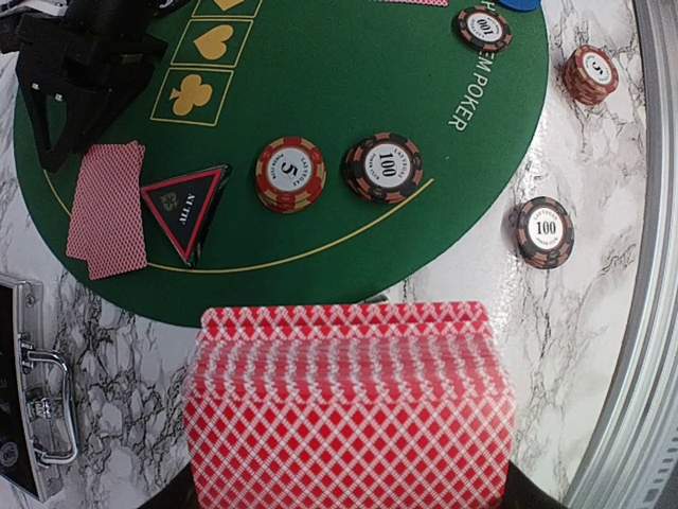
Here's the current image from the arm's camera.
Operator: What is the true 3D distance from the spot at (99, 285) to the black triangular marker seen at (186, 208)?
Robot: Approx. 98 millimetres
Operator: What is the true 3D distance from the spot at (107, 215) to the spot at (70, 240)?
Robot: Approx. 47 millimetres
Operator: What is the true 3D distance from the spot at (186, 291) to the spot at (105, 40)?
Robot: Approx. 161 millimetres
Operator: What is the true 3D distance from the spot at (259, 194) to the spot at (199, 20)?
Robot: Approx. 157 millimetres
